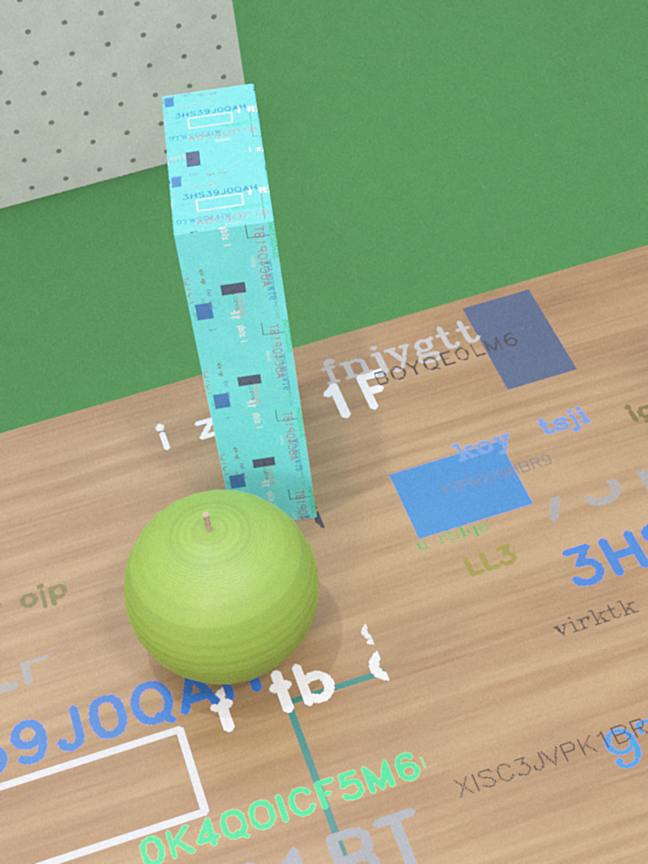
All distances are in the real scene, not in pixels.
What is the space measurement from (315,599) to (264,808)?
0.087 m

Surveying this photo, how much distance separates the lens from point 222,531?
2.275ft

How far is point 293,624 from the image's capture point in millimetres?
699

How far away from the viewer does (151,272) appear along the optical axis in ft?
6.939

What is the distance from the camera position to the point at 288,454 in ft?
2.484

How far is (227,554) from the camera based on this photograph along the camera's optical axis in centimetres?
68.8

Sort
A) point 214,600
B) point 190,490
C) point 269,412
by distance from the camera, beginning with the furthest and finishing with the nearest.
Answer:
point 190,490, point 269,412, point 214,600

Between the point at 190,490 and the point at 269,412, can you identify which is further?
the point at 190,490

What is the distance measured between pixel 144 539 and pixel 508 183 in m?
1.535

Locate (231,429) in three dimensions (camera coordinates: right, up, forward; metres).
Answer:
(-0.040, 0.001, 0.742)

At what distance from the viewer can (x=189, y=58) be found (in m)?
2.148

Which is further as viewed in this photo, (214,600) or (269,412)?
(269,412)

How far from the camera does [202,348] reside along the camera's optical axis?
704mm

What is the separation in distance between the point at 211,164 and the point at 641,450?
254 millimetres

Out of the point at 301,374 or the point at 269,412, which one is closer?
the point at 269,412

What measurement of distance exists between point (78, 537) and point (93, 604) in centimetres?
4.0

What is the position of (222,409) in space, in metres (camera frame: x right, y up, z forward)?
(-0.043, 0.010, 0.732)

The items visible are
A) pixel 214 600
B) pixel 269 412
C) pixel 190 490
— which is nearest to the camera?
pixel 214 600

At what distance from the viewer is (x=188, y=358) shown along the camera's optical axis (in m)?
2.009

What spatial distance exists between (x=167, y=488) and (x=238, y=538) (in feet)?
0.418

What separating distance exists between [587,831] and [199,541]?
19.1cm

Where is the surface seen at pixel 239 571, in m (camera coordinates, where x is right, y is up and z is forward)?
(-0.034, -0.056, 0.685)

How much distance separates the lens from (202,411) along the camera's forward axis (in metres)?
0.844
